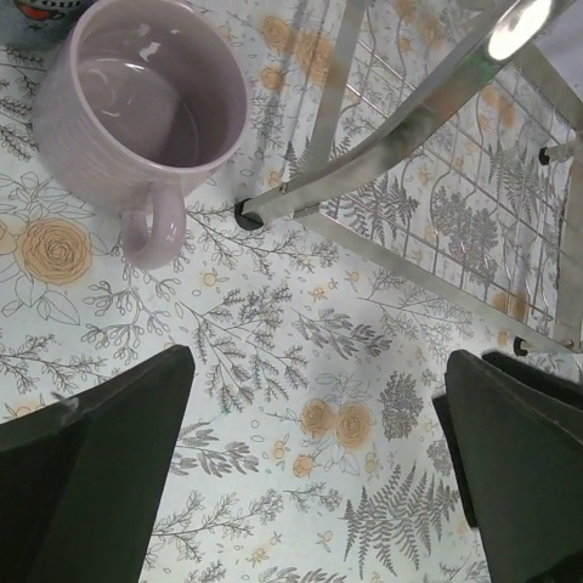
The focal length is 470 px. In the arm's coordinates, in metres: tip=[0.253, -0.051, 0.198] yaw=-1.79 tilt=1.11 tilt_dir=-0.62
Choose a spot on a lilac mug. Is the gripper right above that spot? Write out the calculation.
Lilac mug: pixel (142, 103)
Spot straight below the gripper: (134, 349)
Offset right in the image ~ -0.004 m
Offset up in the image ~ 0.157 m
Image right, in the arm's axes = (cos(yaw), sin(yaw)) = (cos(-1.79), sin(-1.79)) = (-0.217, -0.976)
Image up, in the arm's axes = (-sin(yaw), cos(yaw)) = (0.976, -0.217)
Move = offset right * image right + offset up * image up = -0.004 * (-0.217, -0.976) + 0.157 * (0.976, -0.217) = (0.154, -0.030) m
Goal = tip + move = (0.253, -0.051) + (0.154, -0.030) = (0.407, -0.081) m
Length of the move = sqrt(0.154**2 + (-0.030)**2) = 0.157 m
Lined up (within 0.02 m)? 0.157 >= 0.02, so no
